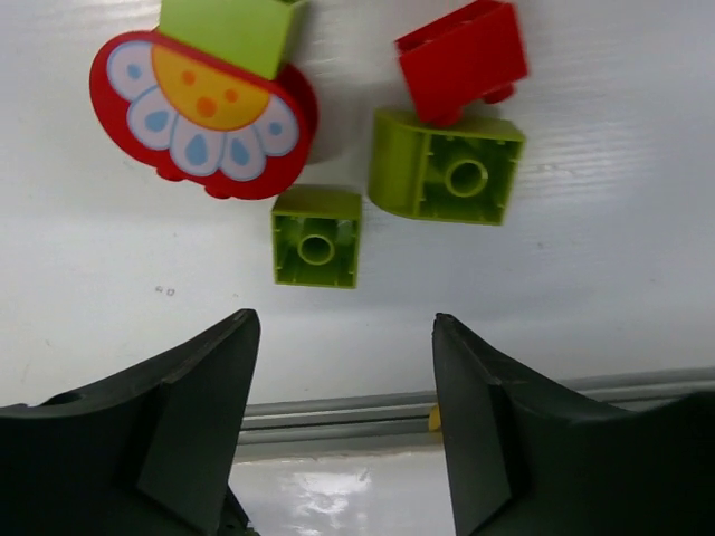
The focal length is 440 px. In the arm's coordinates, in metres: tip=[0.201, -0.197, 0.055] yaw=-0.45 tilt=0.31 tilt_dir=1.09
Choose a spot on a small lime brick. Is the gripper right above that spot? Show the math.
Small lime brick: pixel (315, 235)
Spot straight below the gripper: (341, 281)
Error right in the image ≈ -0.010 m
Error up in the image ≈ 0.020 m
Image right, in the arm's axes = (cos(yaw), sin(yaw)) = (cos(-0.45), sin(-0.45)) = (0.900, -0.435)
Image up, in the arm's axes = (-sin(yaw), cos(yaw)) = (0.435, 0.900)
Move = error right · image right + error up · image up = -0.010 · (0.900, -0.435) + 0.020 · (0.435, 0.900) = (0.000, 0.022) m
New position = tip + move = (0.201, -0.197) + (0.000, 0.022) = (0.201, -0.175) m
Distance to move = √(0.000² + 0.022²) = 0.022 m
Lined up (within 0.02 m)? 0.022 ≥ 0.02, so no
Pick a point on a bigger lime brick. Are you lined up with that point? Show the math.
Bigger lime brick: pixel (447, 168)
Spot straight below the gripper: (341, 281)
Error right in the image ≈ 0.035 m
Error up in the image ≈ 0.046 m
Image right, in the arm's axes = (cos(yaw), sin(yaw)) = (cos(-0.45), sin(-0.45)) = (0.900, -0.435)
Image up, in the arm's axes = (-sin(yaw), cos(yaw)) = (0.435, 0.900)
Move = error right · image right + error up · image up = 0.035 · (0.900, -0.435) + 0.046 · (0.435, 0.900) = (0.052, 0.026) m
New position = tip + move = (0.201, -0.197) + (0.052, 0.026) = (0.253, -0.171) m
Distance to move = √(0.052² + 0.026²) = 0.058 m
Lined up (within 0.02 m)? 0.058 ≥ 0.02, so no
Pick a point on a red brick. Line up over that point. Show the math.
Red brick: pixel (464, 50)
Spot straight below the gripper: (341, 281)
Error right in the image ≈ 0.034 m
Error up in the image ≈ 0.082 m
Image right, in the arm's axes = (cos(yaw), sin(yaw)) = (cos(-0.45), sin(-0.45)) = (0.900, -0.435)
Image up, in the arm's axes = (-sin(yaw), cos(yaw)) = (0.435, 0.900)
Move = error right · image right + error up · image up = 0.034 · (0.900, -0.435) + 0.082 · (0.435, 0.900) = (0.066, 0.059) m
New position = tip + move = (0.201, -0.197) + (0.066, 0.059) = (0.267, -0.138) m
Distance to move = √(0.066² + 0.059²) = 0.089 m
Lined up to begin with (within 0.02 m)? 0.089 ≥ 0.02, so no
